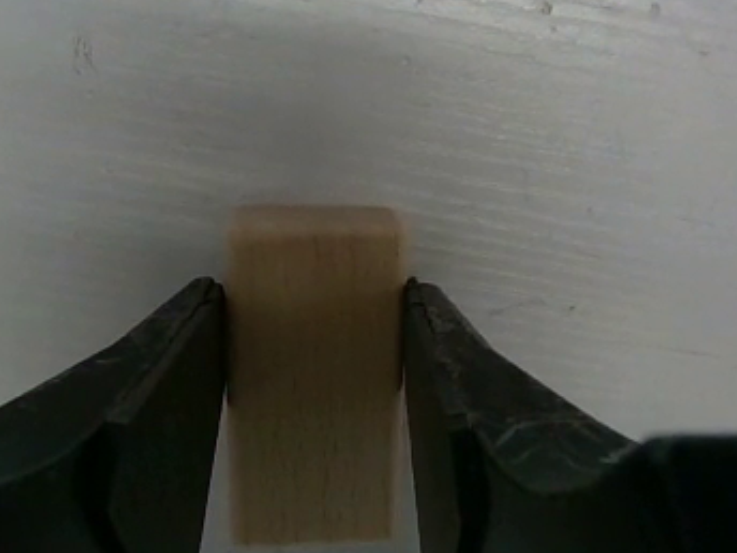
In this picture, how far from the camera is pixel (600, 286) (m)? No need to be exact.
Close to 0.16 m.
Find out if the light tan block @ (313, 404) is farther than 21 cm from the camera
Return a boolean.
false
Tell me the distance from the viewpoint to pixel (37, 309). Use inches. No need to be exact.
About 6 in from the camera.
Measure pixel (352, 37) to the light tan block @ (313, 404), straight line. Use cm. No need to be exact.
Just about 6 cm.
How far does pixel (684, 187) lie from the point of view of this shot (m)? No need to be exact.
0.15 m from the camera.
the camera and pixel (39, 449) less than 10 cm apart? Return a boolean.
true
